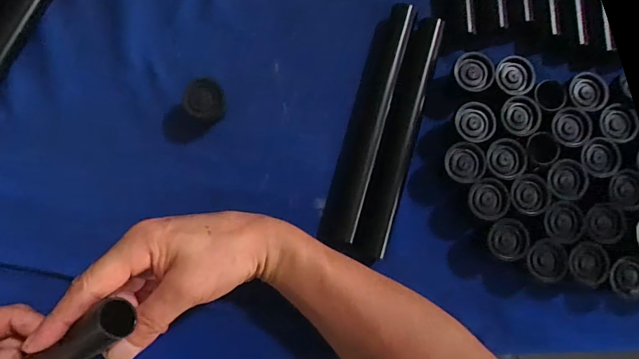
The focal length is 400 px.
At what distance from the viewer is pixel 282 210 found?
36.7cm

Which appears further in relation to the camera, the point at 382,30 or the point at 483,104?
the point at 382,30

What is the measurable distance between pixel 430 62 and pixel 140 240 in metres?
0.28

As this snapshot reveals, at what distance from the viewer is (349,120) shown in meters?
0.37

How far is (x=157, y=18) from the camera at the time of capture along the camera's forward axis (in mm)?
370

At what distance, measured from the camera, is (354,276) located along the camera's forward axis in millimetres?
307

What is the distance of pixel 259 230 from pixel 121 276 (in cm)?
9.4

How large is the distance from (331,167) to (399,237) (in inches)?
3.95

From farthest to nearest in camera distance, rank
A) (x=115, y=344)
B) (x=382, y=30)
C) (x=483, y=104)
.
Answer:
(x=382, y=30)
(x=483, y=104)
(x=115, y=344)

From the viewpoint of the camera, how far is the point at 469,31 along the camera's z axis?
1.167 ft

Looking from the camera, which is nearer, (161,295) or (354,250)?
(161,295)

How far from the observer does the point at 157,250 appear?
0.26 metres

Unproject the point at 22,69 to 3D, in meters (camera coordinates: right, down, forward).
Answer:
(-0.265, -0.098, 0.353)

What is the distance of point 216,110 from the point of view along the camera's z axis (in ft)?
1.14

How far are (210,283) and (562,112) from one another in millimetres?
310

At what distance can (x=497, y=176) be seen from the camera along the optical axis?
0.34m

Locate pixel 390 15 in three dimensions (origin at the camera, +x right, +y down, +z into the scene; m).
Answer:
(0.066, -0.152, 0.370)

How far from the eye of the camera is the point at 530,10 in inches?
14.43

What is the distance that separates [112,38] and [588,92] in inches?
16.63

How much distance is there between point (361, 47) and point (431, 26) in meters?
0.07

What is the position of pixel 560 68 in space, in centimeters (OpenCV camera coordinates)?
(21.6, -9.9, 36.0)

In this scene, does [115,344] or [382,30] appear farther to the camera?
[382,30]

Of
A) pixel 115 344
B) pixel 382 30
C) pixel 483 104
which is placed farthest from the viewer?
pixel 382 30
